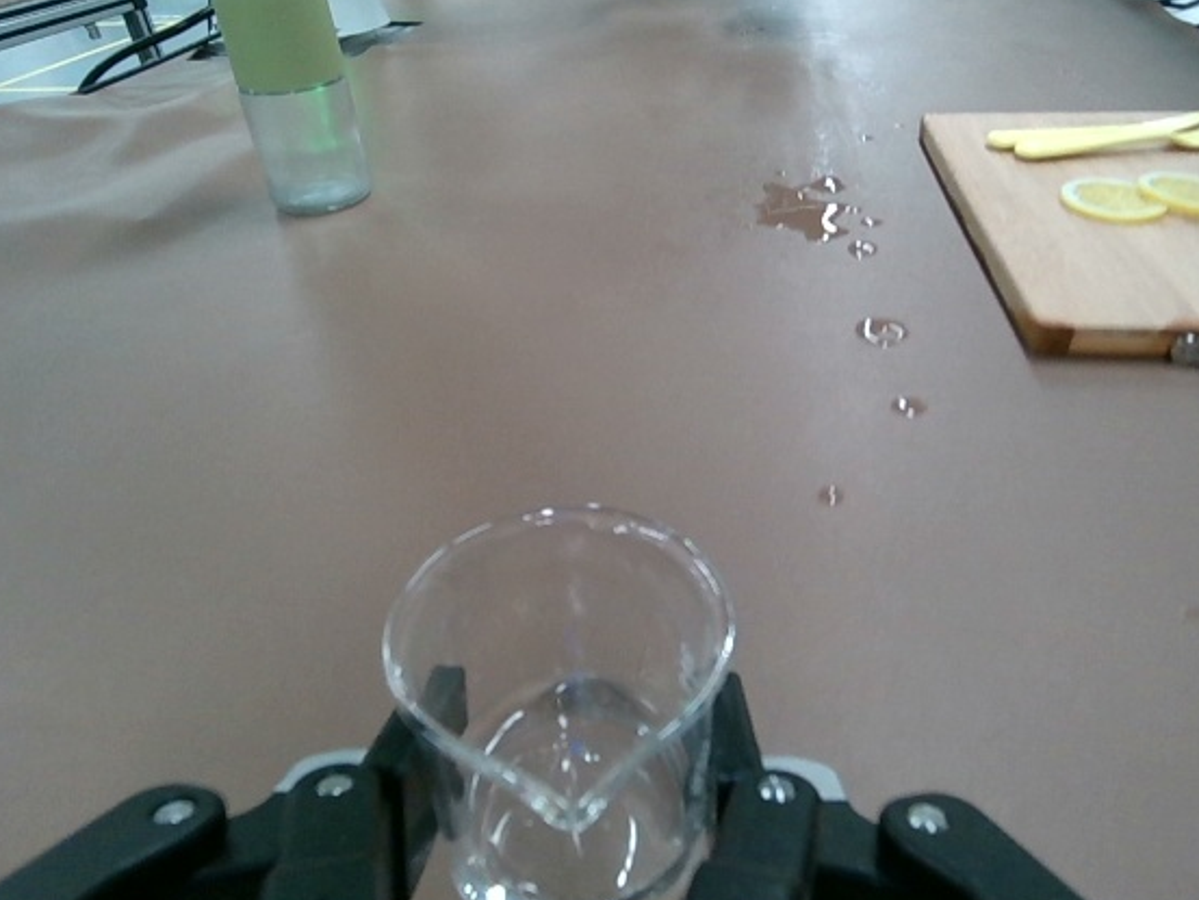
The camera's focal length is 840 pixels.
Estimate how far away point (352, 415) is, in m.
0.38
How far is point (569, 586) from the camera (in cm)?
18.6
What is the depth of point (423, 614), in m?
0.17
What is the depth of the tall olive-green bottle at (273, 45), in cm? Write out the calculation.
Actual size ≈ 6.6 cm
Edge pixels: (230, 59), (332, 28)
Size in pixels = √((332 − 230)² + (59 − 28)²) = 107 px
Depth = focal length × actual size / size in pixels = 840 × 6.6 / 107 = 51.8 cm
